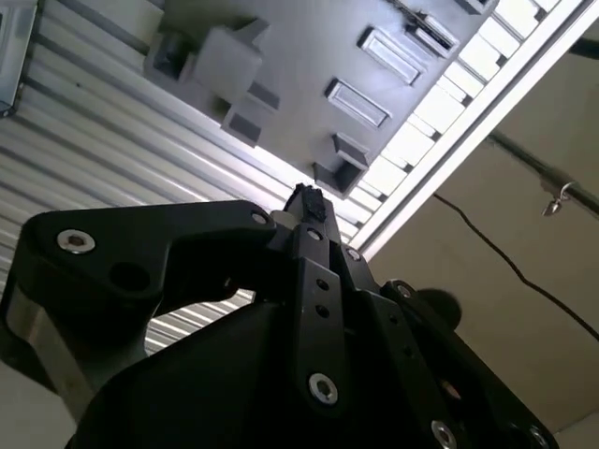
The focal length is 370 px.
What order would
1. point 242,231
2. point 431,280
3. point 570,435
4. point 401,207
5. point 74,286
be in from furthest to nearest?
point 570,435, point 431,280, point 401,207, point 242,231, point 74,286

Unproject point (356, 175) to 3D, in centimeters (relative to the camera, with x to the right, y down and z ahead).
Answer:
(5.1, -4.2, 32.5)

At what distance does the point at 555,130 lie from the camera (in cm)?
118.5

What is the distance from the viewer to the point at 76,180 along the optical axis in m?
0.371

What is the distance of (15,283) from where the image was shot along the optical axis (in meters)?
0.070

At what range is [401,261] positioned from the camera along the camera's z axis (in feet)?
4.775

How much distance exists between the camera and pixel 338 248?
12.5cm

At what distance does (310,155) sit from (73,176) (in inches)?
9.37

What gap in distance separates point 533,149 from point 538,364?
1.232 m

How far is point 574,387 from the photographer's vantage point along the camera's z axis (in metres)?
1.962

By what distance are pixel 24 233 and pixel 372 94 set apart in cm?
30.0

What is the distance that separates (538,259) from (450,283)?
1.175ft

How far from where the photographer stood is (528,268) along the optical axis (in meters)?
1.510

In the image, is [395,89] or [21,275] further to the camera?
[395,89]

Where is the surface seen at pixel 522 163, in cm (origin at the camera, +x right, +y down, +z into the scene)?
(34.2, -9.2, 56.0)

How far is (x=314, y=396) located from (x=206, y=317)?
0.441 metres

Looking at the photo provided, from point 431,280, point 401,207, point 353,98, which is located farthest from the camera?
point 431,280

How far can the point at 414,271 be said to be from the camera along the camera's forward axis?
1488mm

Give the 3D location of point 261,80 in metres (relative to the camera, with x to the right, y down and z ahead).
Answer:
(-0.032, -0.122, 0.315)

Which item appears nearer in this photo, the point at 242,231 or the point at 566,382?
the point at 242,231

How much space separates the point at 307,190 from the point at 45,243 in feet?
0.347

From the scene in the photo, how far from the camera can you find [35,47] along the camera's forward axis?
12.04 inches

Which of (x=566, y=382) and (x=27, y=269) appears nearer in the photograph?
(x=27, y=269)
